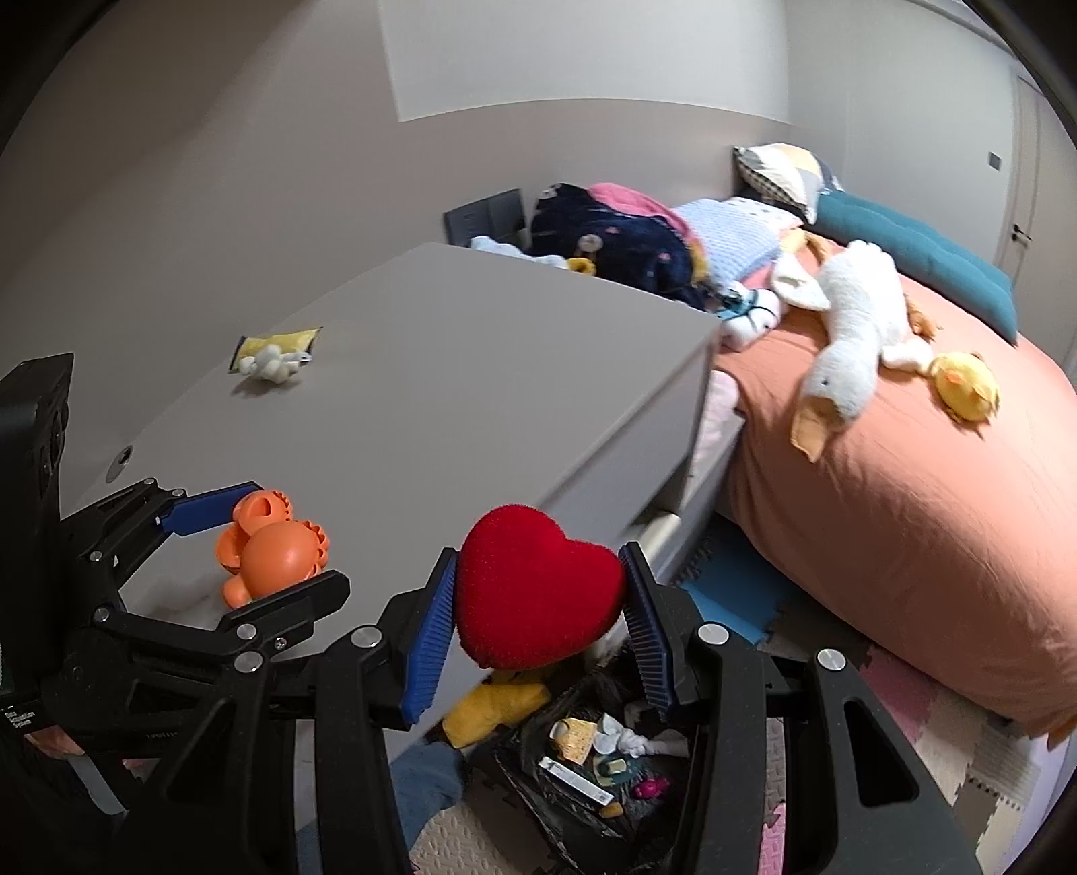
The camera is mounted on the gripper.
If the orange toy near (270, 551) started tipping sideways toward the red velvet heart near (536, 596), which side of the orange toy near (270, 551), left or right as the camera sees it, would need a brace?
Answer: right
Answer true or false: the red velvet heart near (536, 596) is to the right of the orange toy near (270, 551).
Answer: true
